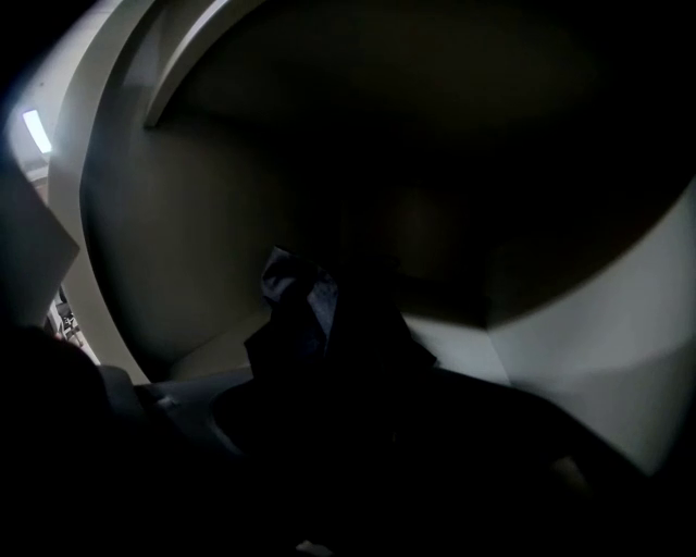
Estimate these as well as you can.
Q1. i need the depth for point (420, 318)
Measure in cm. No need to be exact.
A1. Point (420, 318) sits 21 centimeters from the camera.

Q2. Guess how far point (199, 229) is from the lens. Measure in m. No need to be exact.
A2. From where the picture was taken, point (199, 229) is about 0.11 meters away.

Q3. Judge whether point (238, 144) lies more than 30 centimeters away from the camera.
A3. No.

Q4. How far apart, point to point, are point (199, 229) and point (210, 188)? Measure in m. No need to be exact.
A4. The distance separating point (199, 229) and point (210, 188) is roughly 0.04 meters.

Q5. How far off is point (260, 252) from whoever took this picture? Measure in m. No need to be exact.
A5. Seen from the camera, point (260, 252) lies at a depth of 0.18 meters.

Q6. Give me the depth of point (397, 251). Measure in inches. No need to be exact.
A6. In camera coordinates, point (397, 251) has a depth of 14 inches.

